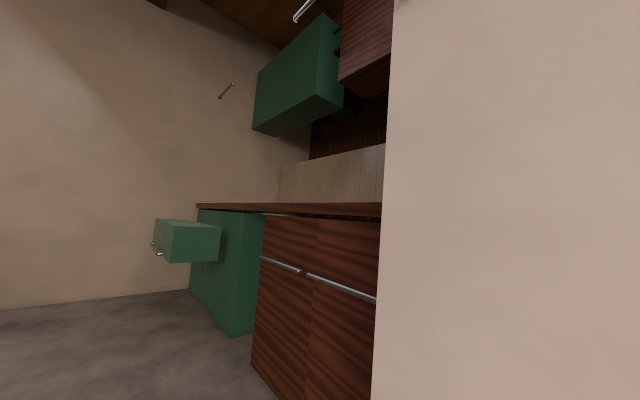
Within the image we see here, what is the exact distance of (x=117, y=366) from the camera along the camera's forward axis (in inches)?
47.94

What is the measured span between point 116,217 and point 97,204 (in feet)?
0.576

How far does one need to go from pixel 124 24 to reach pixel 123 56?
0.307 metres

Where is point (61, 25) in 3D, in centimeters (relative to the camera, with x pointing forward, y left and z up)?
(192.0, 214.9, 145.1)

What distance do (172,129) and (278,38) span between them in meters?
1.855

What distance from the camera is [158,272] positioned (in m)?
2.337

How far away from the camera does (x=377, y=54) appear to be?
1546 mm

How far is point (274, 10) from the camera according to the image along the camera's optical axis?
2.674 metres

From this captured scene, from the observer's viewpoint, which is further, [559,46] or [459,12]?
[459,12]

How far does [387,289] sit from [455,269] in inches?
4.61

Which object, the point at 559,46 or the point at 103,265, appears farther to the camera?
the point at 103,265

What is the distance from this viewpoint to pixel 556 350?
0.240 meters

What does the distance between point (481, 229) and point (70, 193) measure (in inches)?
111.64

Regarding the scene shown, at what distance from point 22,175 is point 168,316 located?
155.8cm

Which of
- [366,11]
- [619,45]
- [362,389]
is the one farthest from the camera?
[366,11]

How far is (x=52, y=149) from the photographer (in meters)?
1.880

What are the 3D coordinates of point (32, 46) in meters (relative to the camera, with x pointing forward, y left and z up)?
(1.818, 2.263, 1.208)

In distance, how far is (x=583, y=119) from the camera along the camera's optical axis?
0.803ft

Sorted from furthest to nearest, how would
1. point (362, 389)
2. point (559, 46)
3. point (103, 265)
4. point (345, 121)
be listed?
point (345, 121) > point (103, 265) > point (362, 389) > point (559, 46)

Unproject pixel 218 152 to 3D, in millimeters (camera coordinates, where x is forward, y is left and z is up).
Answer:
(2733, 1201, 562)

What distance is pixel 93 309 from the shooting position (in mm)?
1836

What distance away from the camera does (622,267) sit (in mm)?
215

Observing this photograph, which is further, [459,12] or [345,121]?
[345,121]
